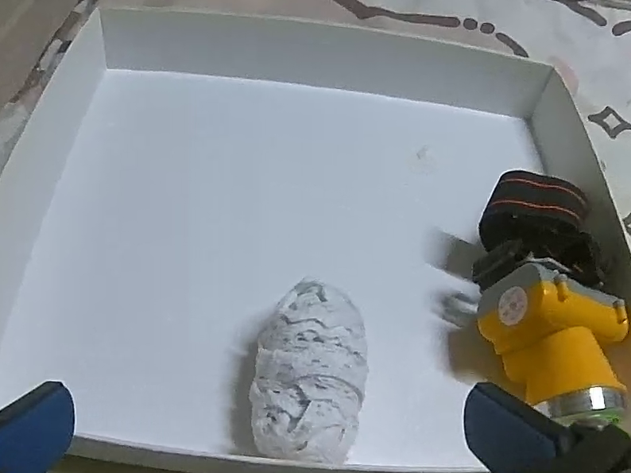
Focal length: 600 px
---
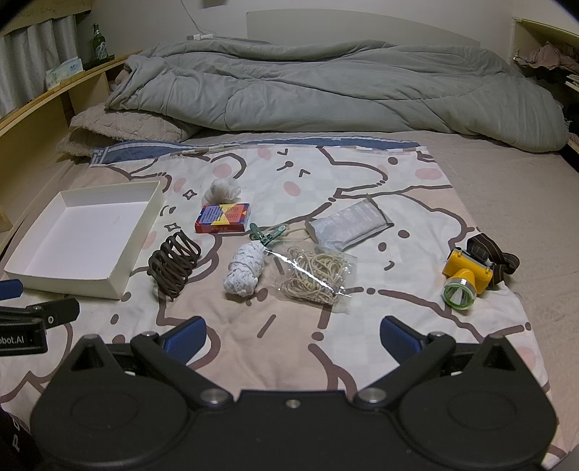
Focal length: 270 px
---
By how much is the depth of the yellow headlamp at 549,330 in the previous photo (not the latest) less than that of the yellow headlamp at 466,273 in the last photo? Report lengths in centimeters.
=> 8.1 centimeters
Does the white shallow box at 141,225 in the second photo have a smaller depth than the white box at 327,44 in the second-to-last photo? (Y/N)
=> N
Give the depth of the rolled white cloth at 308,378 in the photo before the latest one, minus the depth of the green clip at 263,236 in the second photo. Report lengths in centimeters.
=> -18.3 centimeters
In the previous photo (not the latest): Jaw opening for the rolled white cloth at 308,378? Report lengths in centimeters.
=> 4.8 centimeters
